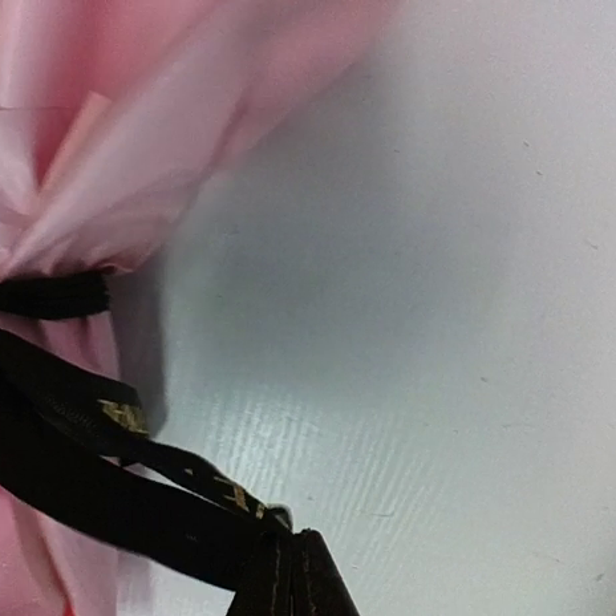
Input: how much do we shift the wrist sideways to center the fingers on the pink paper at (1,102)
Answer in centimetres. Format: JSON Use signs: + is left.
Output: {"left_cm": 8.5}
Input: lateral offset of the black ribbon from the gripper fingers (centimetres)? Format: JSON Positive means left.
Output: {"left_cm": 6.2}
Input: How far must the end effector move forward until its tips are level with the black ribbon (centimetres)? Format: JSON
Output: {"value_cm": 1.8}
